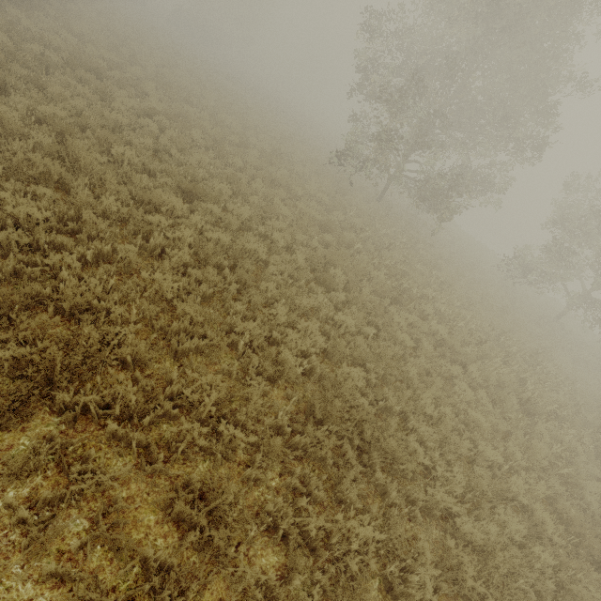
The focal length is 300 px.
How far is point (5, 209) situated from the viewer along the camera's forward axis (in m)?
4.94

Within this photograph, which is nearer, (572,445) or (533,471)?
(533,471)

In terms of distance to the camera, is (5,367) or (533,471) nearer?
(5,367)

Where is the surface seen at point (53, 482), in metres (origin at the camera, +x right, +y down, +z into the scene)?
(-2.54, 1.87, 3.09)

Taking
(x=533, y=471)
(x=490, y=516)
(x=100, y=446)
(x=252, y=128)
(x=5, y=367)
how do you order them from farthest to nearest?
(x=252, y=128) > (x=533, y=471) > (x=490, y=516) > (x=100, y=446) > (x=5, y=367)

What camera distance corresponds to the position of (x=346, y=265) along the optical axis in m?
10.1

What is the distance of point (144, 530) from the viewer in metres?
3.16

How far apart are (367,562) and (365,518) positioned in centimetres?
43

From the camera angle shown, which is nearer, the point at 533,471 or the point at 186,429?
the point at 186,429

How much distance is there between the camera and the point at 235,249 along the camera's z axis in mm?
7824

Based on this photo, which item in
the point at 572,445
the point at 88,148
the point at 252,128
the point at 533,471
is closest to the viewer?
the point at 533,471

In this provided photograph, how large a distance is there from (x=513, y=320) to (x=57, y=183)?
19.4m

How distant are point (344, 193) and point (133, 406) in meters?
16.5

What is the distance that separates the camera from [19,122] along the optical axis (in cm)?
669

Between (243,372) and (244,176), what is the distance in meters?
8.43

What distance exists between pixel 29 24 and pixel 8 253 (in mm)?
13946

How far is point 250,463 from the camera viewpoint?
165 inches

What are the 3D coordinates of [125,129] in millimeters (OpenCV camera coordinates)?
(-5550, -5431, 9523)

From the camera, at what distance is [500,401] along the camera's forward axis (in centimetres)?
841

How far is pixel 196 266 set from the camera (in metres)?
6.52

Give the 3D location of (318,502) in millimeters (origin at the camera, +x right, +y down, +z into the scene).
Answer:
(257, 2836, 4211)

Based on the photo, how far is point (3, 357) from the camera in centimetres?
315

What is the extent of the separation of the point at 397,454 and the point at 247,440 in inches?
98.0
